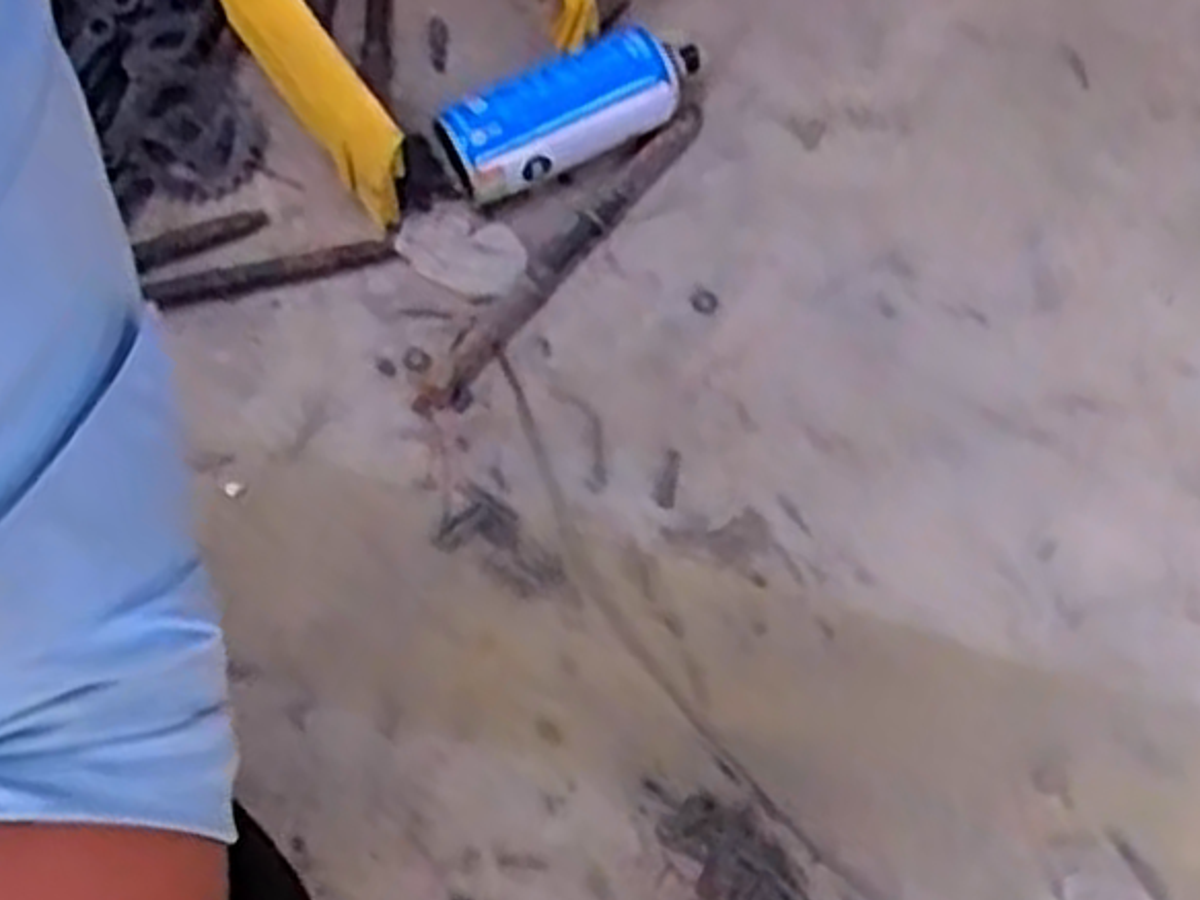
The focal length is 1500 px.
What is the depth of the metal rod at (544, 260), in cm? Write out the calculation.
Opposite edges: (700, 105), (417, 410)
Physical size ≈ 27.7 cm
Apparent size = √((700 − 417)² + (410 − 105)²) = 416 px
Depth = focal length × physical size ÷ apparent size = 1500 × 27.7 ÷ 416 = 99.9 cm
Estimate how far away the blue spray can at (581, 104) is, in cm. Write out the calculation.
Opposite edges: (449, 164), (698, 52)
Physical size ≈ 18.1 cm
Apparent size = √((698 − 449)² + (164 − 52)²) = 273 px
Depth = focal length × physical size ÷ apparent size = 1500 × 18.1 ÷ 273 = 99.5 cm
